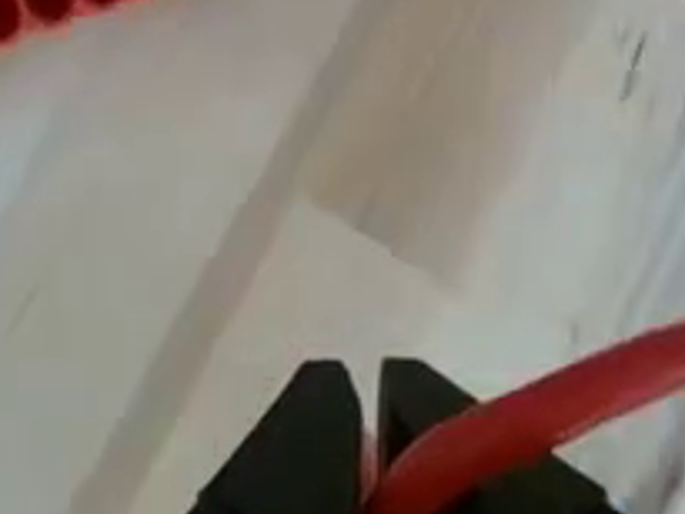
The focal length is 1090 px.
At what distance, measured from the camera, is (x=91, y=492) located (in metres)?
0.173

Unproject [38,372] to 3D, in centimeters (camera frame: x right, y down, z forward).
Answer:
(-4.7, 1.8, 16.5)

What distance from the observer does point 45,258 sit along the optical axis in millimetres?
163

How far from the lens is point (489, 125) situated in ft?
0.690

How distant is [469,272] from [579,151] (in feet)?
0.119

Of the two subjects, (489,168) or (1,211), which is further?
(489,168)

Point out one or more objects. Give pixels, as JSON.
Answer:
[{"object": "red cord", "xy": [426, 478]}]

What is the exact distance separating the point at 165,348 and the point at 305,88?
0.165 feet

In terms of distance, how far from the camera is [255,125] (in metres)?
0.181

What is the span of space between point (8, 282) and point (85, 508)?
4.0cm

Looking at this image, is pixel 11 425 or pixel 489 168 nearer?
pixel 11 425

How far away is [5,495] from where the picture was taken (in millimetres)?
165

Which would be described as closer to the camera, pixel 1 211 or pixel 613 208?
pixel 1 211

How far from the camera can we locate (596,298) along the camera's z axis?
23.3 cm

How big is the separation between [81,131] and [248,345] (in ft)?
0.157

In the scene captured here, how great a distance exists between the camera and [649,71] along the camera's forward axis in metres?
0.233

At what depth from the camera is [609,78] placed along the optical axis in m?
0.227

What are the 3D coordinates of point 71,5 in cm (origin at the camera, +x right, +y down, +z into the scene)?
(-3.7, -3.5, 14.5)
